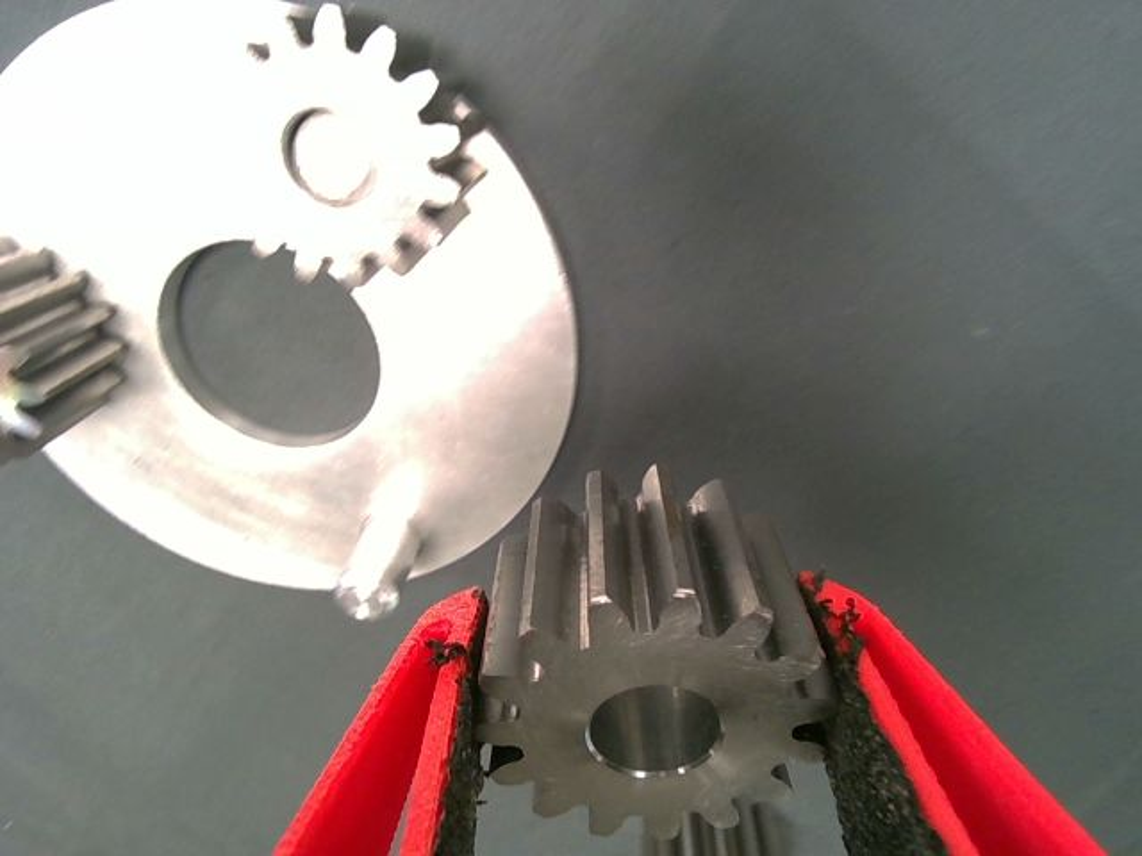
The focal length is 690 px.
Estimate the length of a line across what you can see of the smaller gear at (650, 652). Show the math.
Real span ≈ 3.7 cm
Edge pixels: (484, 652), (821, 652)
Apparent span = 821 − 484 = 337 px
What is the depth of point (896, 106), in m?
0.14
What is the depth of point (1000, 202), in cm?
14.6
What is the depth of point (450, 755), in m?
0.07
